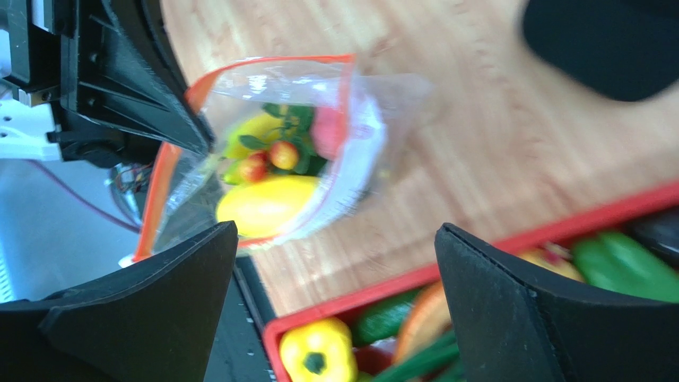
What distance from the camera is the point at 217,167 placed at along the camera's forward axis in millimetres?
278

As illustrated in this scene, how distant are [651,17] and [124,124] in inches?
17.22

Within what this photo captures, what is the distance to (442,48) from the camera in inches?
15.56

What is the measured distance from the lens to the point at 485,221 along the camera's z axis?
37.2 cm

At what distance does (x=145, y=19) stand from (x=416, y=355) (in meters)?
0.335

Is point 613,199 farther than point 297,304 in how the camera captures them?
No

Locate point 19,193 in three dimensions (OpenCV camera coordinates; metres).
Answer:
(-0.596, 0.006, 0.639)

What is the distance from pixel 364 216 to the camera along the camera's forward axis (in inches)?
16.44

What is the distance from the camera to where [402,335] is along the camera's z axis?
33.3cm

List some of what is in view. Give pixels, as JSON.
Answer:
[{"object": "bag", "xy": [279, 158]}]

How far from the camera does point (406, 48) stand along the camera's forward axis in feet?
1.342

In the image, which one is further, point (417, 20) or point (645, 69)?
point (417, 20)

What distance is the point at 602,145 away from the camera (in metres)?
0.338

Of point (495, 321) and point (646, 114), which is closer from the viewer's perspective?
point (495, 321)

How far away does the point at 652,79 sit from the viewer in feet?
1.035

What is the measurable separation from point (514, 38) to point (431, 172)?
6.67 inches

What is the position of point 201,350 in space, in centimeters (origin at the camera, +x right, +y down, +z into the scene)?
(-4.5, 5.3, 11.3)

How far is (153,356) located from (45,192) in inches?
28.27
